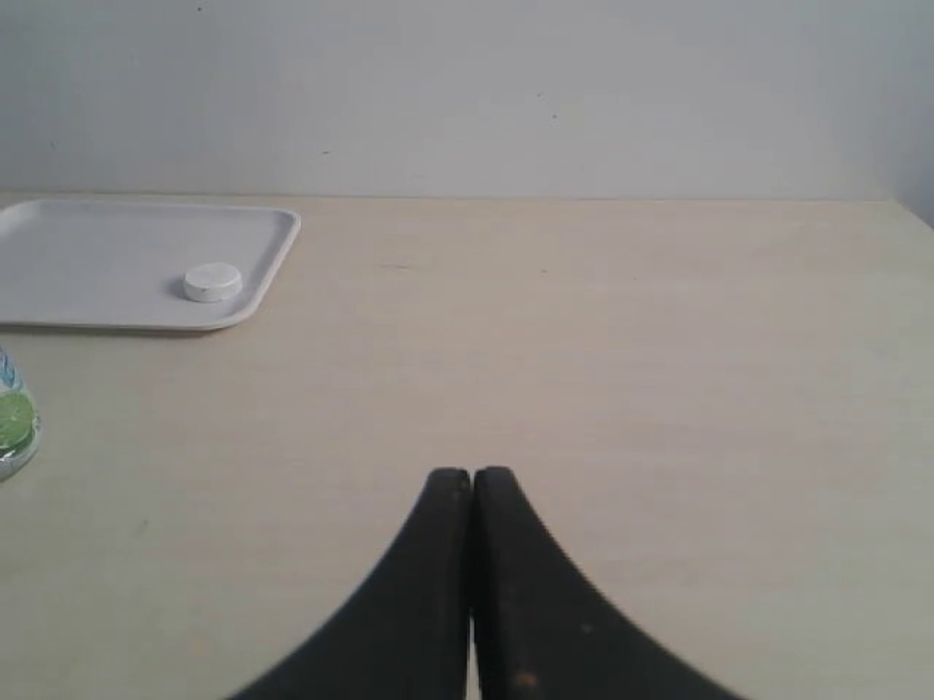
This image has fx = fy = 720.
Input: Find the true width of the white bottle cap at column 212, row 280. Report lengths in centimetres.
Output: 4.1cm
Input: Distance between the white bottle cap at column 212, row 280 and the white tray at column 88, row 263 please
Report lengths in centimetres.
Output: 11.9cm
